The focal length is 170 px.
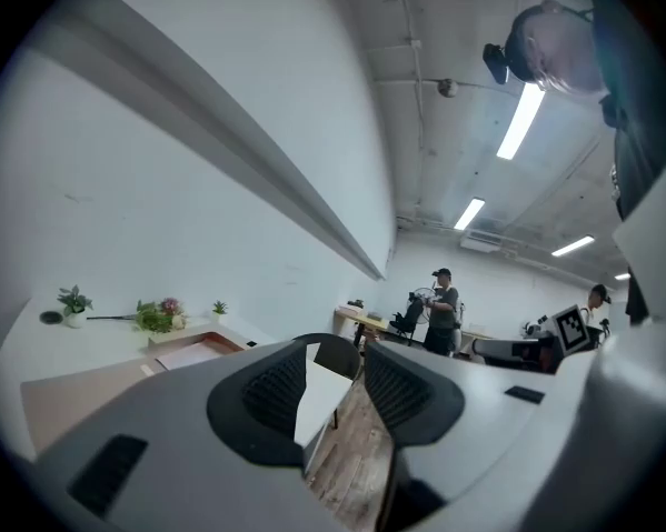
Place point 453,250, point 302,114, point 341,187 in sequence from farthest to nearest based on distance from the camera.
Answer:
point 453,250, point 341,187, point 302,114

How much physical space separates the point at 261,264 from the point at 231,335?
0.448 metres

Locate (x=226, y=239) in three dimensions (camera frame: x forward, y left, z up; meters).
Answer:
(0.612, 0.435, 0.107)

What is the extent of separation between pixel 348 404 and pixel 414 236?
13.995 ft

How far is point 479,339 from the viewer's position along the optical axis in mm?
2975

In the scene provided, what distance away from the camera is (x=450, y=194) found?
9.002ft

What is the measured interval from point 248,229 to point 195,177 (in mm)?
312

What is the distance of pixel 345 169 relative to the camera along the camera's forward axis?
105.8cm

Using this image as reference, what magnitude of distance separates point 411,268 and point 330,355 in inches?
149.51

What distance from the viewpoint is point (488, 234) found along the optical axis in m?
3.002

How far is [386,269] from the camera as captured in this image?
3.983m

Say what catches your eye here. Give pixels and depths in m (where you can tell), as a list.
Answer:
- folder [71,395]
- paper [187,353]: 0.324 m

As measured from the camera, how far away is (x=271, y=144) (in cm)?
53.5

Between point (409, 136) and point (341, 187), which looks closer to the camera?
point (341, 187)

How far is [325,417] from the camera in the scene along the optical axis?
309 mm

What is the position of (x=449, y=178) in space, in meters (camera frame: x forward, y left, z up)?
(2.360, -2.032, 1.518)

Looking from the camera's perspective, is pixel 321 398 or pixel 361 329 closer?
pixel 321 398

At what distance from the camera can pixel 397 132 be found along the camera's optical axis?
1.757m
